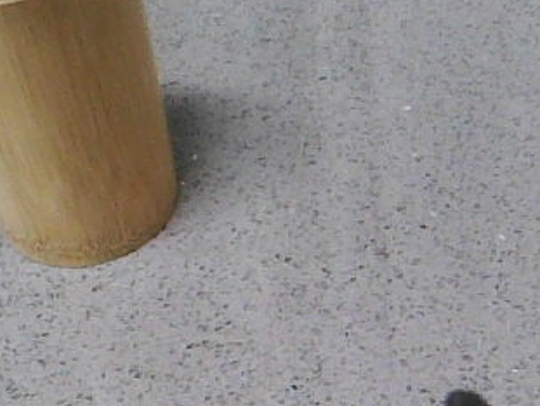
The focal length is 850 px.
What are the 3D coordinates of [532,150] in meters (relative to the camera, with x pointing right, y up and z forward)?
(0.124, 0.025, 0.399)

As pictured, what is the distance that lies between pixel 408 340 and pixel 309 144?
0.394 feet

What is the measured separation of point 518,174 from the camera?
38.8 centimetres

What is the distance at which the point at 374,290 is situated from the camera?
0.346 metres

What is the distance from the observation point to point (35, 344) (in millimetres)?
337

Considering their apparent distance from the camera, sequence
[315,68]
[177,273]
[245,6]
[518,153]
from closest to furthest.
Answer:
[177,273], [518,153], [315,68], [245,6]

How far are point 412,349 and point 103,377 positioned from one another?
118 millimetres

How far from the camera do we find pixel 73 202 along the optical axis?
333mm

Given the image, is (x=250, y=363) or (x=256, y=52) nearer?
(x=250, y=363)

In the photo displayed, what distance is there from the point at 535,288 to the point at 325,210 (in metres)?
0.096

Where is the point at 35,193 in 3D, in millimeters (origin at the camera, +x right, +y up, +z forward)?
(-88, 3, 328)

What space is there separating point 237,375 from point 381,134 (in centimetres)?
15.0

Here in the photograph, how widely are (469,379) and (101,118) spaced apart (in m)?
0.165

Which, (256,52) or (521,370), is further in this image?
(256,52)

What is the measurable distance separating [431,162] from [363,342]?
108 mm

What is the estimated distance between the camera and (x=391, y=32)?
0.470m

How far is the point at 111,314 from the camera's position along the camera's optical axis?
34.4 cm

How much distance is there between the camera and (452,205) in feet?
1.237

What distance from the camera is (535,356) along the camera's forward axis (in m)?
0.320

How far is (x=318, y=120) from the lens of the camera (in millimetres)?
422

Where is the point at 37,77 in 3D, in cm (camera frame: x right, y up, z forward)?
(-7.6, 4.1, 28.8)

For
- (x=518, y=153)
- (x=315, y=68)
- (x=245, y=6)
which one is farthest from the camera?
(x=245, y=6)
